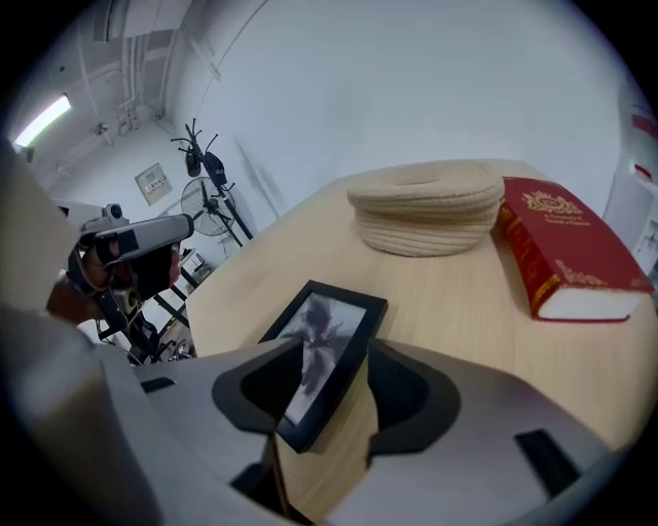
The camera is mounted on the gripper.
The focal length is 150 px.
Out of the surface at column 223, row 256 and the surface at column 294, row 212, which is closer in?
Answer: The surface at column 294, row 212.
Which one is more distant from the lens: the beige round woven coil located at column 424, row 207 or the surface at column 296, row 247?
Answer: The surface at column 296, row 247 is more distant.
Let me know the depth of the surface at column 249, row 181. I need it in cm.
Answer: It's roughly 136.6 centimeters from the lens.
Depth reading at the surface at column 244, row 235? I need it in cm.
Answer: 235.8 centimeters or so.
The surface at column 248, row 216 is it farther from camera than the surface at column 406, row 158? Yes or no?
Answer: Yes
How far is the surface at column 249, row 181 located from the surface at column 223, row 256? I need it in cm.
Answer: Close to 168.6 centimeters.
